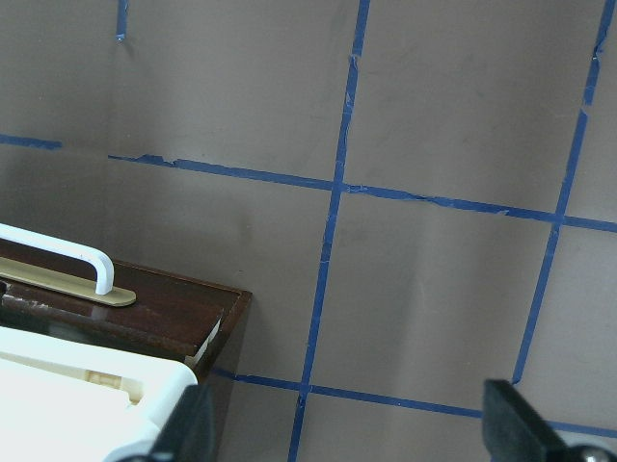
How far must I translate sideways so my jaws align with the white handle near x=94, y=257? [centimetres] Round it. left 17
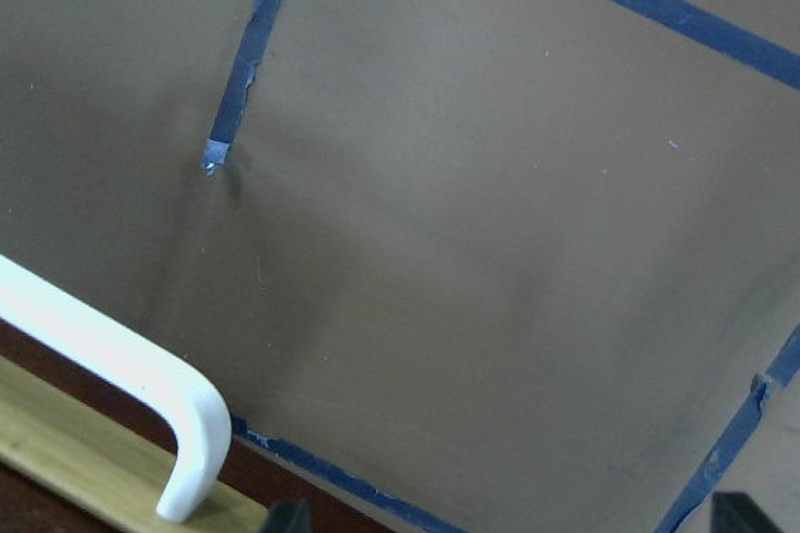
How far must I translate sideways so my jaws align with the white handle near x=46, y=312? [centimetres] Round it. left 10
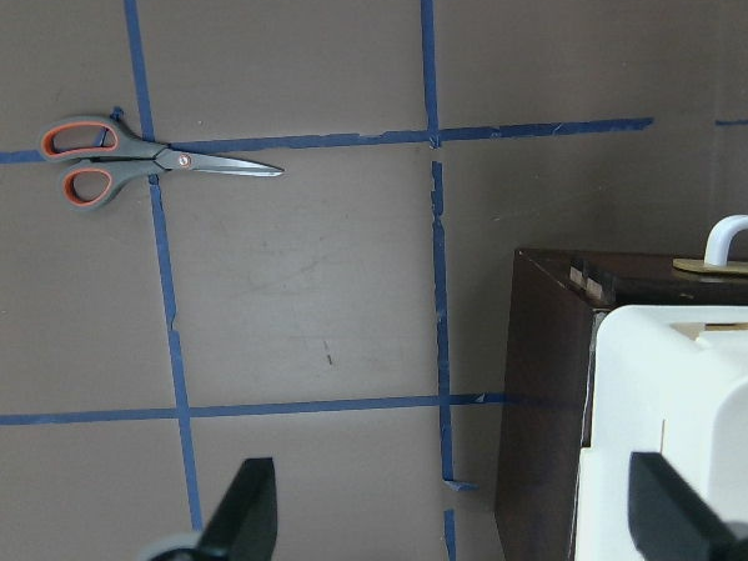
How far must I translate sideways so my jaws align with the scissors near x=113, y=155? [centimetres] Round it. left 26
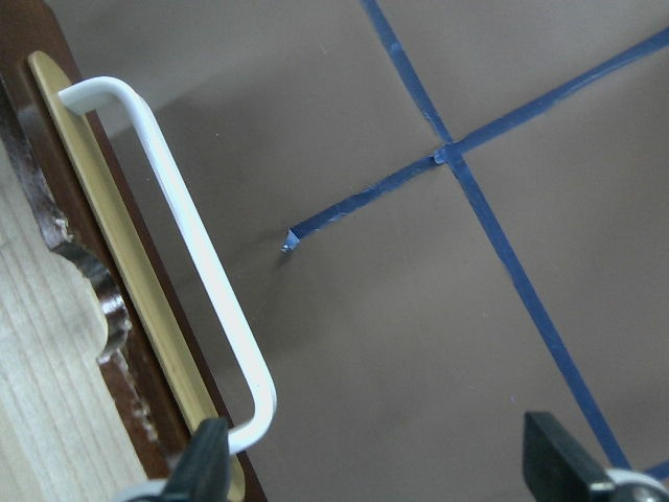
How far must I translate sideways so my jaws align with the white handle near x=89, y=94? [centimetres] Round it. left 11
